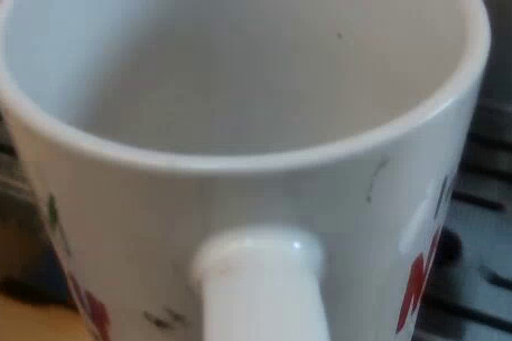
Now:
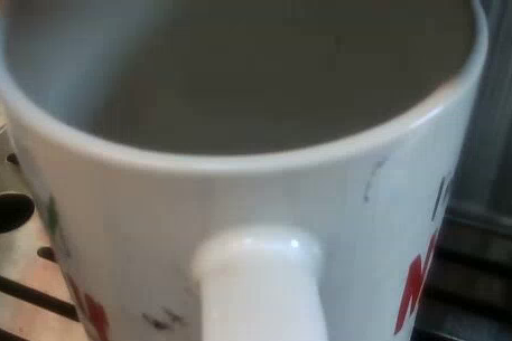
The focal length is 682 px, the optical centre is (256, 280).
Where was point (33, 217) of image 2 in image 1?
hidden
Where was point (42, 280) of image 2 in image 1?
hidden
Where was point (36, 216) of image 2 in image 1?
hidden
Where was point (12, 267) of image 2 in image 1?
hidden
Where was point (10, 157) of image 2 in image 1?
hidden
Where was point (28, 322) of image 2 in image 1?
hidden
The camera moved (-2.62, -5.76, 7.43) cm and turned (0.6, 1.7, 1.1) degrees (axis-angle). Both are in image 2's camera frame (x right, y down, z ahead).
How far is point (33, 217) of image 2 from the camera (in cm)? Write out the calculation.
Match in image 1: hidden, so can't triangulate
Depth ≈ 22.6 cm
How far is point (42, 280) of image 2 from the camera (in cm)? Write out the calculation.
Match in image 1: hidden, so can't triangulate
Depth ≈ 20.7 cm
